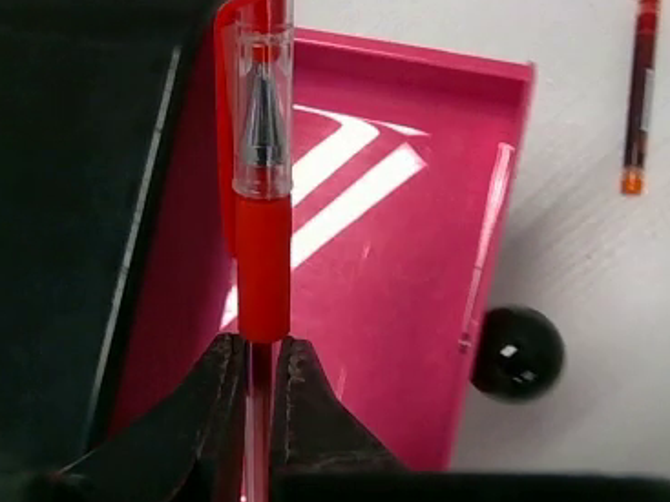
**Question:** What depth does the camera see the surface at (x=183, y=415) at?
**Answer:** The camera sees the surface at (x=183, y=415) at a depth of 9.8 cm.

**Question:** Please tell me the depth of the surface at (x=103, y=148) as seen from the camera.
**Answer:** The distance between the camera and the surface at (x=103, y=148) comes out to 21.8 cm.

**Question:** Which one's nearer, the surface at (x=502, y=207) or the surface at (x=499, y=444)?
**Answer:** Between the surface at (x=502, y=207) and the surface at (x=499, y=444), the one more in the foreground is the surface at (x=502, y=207).

**Question:** Report the depth value at the surface at (x=347, y=366).
**Answer:** From the lens, the surface at (x=347, y=366) is about 24.7 cm away.

